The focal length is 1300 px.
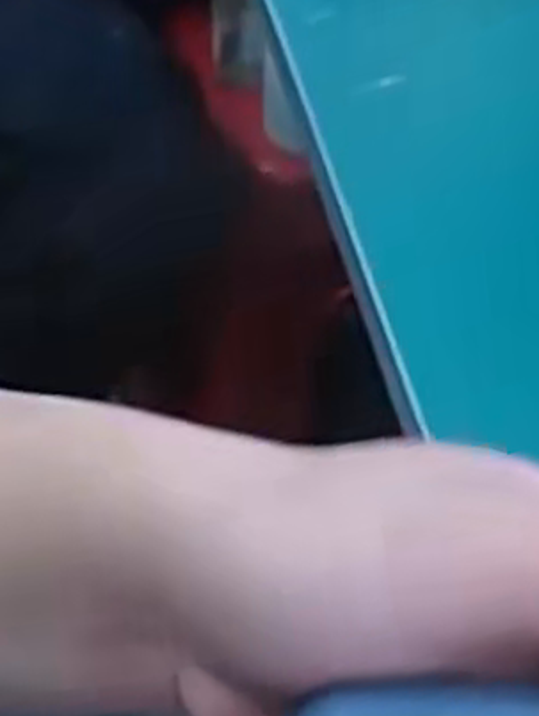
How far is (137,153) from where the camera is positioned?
0.71 metres

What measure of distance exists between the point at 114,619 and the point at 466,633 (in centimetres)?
7.9

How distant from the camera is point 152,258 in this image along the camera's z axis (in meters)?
0.79

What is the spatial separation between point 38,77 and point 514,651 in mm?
588

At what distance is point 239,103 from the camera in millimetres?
827

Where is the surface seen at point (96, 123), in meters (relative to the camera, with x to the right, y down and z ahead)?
(-0.092, -0.124, 0.697)

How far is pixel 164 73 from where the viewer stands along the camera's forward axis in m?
0.74

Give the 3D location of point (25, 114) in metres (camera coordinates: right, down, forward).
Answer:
(-0.130, -0.129, 0.698)

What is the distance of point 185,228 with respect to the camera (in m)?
0.78

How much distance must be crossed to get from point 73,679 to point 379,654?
8.6cm

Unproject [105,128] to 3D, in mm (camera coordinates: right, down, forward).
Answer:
(-87, -121, 695)

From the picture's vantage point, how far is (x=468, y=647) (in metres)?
0.19

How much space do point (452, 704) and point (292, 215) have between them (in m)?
0.61

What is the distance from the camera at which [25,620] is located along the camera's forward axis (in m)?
0.25

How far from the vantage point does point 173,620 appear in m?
0.23

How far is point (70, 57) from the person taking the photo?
726mm
